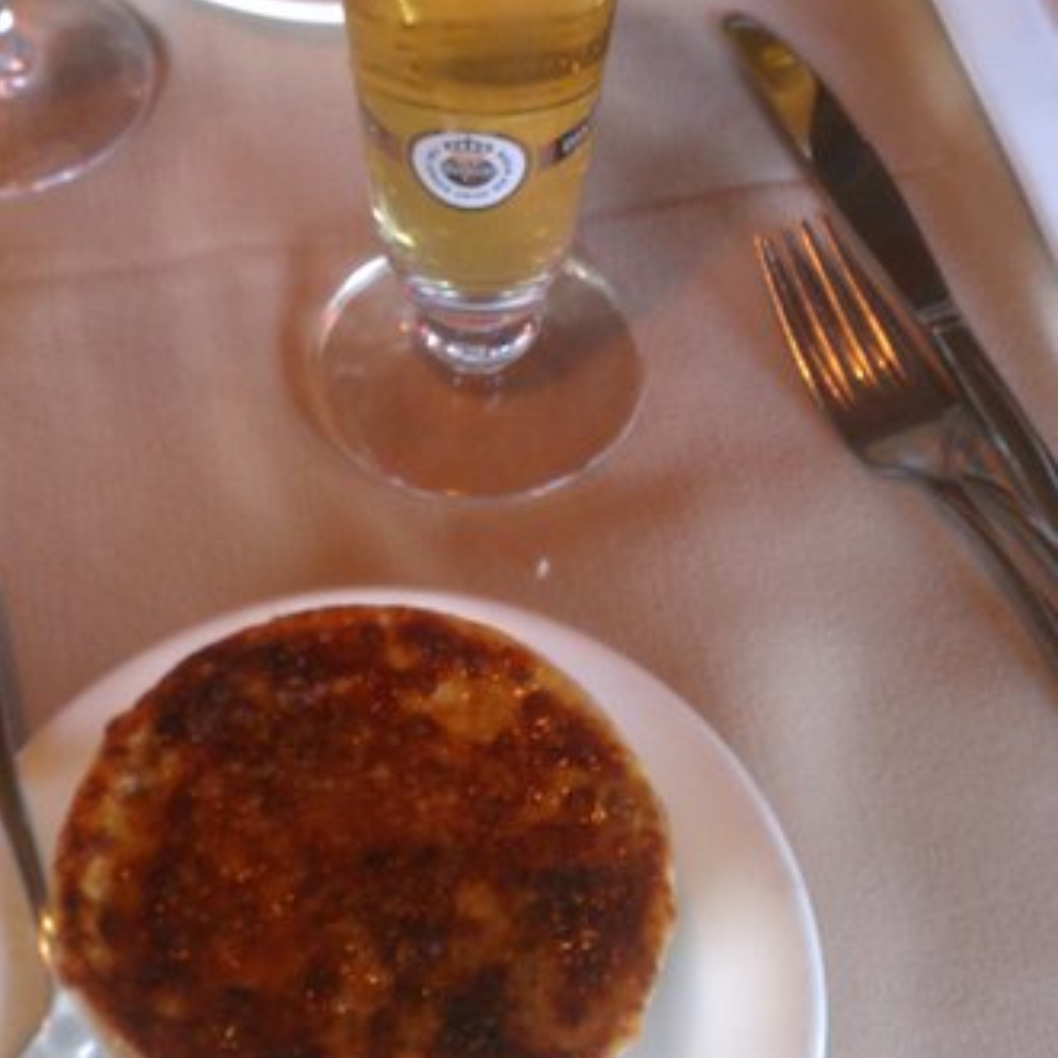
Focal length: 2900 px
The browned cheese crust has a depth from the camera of 48 cm.
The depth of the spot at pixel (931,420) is 58 cm.
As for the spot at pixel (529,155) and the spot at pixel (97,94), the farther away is the spot at pixel (97,94).
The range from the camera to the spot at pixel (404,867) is 49 cm.
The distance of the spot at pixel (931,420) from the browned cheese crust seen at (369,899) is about 16 cm.
